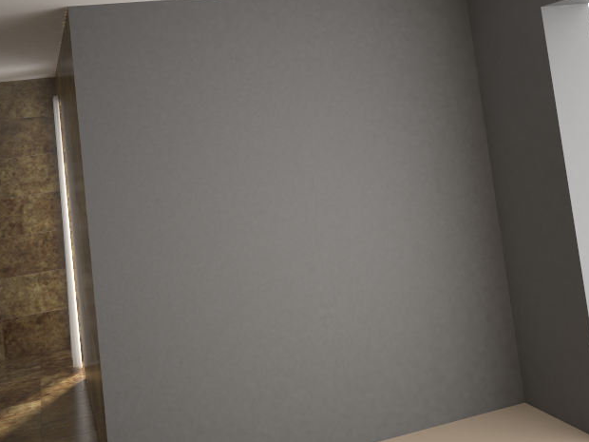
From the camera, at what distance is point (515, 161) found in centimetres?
466

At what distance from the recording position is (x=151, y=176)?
4.35m

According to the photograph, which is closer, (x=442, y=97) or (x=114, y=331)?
(x=114, y=331)

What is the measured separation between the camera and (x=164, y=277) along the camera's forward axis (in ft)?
14.5

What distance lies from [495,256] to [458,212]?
0.35 metres

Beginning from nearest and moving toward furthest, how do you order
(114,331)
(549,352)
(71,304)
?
1. (114,331)
2. (549,352)
3. (71,304)

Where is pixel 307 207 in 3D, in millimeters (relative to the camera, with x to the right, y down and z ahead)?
(71, -78, 4612)

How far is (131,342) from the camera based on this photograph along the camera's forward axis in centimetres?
439

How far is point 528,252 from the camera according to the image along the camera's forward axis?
4.72 m

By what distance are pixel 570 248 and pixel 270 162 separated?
5.36 ft

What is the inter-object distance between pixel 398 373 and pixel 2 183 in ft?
14.9

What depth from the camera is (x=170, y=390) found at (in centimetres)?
446

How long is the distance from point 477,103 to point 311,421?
201 cm

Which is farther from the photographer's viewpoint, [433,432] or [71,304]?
[71,304]

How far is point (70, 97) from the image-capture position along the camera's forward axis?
4.83 m

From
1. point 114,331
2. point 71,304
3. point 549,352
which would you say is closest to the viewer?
point 114,331

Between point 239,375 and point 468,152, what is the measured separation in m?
1.79

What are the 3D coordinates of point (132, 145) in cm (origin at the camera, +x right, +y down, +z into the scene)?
(-84, -39, 431)

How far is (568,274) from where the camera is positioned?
439 cm

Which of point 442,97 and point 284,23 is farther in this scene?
point 442,97

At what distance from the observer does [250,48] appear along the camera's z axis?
4451 millimetres

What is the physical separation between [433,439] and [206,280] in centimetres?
149

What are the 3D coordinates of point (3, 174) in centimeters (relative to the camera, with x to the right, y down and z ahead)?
(-268, -44, 776)
